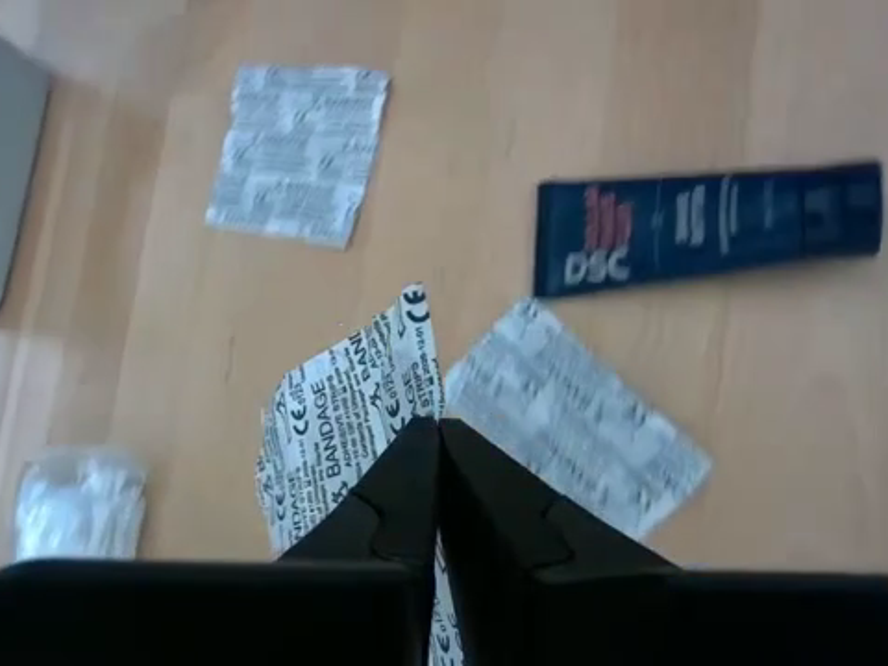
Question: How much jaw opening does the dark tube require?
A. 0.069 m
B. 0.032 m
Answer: B

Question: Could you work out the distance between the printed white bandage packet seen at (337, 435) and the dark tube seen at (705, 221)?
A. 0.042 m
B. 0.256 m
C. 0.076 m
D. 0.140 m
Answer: D

